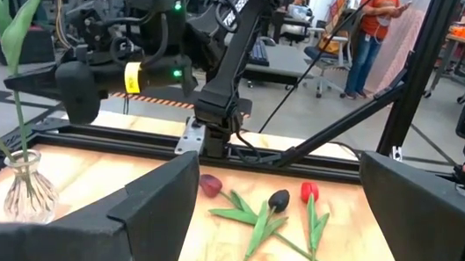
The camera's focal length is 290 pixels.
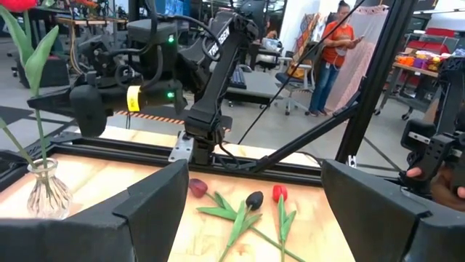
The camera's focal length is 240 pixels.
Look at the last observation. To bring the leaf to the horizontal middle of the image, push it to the right.
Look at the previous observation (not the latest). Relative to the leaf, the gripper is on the right.
